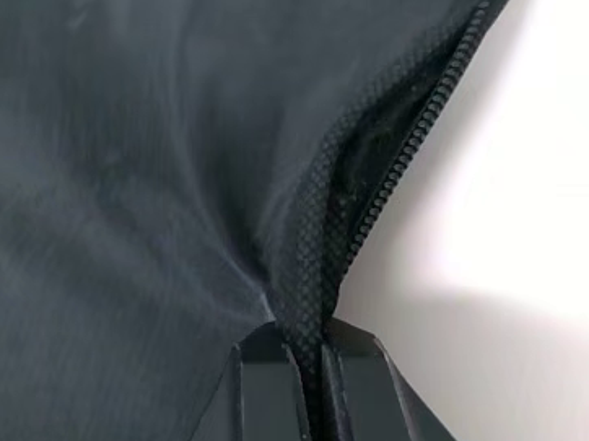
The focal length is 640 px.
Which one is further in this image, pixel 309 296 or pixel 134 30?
pixel 134 30

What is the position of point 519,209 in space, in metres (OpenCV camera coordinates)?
(0.038, -0.002, 0.115)

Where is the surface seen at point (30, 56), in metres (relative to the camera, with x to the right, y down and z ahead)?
(-0.061, -0.038, 0.149)

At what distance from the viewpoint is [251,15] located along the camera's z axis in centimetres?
13.1

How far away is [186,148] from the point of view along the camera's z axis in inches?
4.72

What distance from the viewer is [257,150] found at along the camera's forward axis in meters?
0.114

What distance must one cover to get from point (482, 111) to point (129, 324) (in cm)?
7.5

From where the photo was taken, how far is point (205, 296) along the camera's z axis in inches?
4.25

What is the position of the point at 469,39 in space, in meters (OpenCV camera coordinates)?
(0.027, -0.028, 0.105)

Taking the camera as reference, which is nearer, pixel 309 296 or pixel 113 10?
pixel 309 296

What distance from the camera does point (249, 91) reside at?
12.1cm

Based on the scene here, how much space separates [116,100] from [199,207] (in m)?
0.036

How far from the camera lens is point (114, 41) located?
0.141m

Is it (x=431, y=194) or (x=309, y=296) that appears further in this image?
(x=431, y=194)

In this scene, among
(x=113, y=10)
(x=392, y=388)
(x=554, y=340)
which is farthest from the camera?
(x=113, y=10)

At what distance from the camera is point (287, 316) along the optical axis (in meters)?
0.081

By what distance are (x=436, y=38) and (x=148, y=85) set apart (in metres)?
0.058

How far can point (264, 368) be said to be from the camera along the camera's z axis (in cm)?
7.2

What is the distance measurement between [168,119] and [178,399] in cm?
5.4

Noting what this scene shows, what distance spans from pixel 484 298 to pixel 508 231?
0.49 inches

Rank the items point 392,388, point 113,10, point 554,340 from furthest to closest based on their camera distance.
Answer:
1. point 113,10
2. point 554,340
3. point 392,388

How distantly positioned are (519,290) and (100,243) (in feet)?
0.244

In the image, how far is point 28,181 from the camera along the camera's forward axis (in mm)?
130
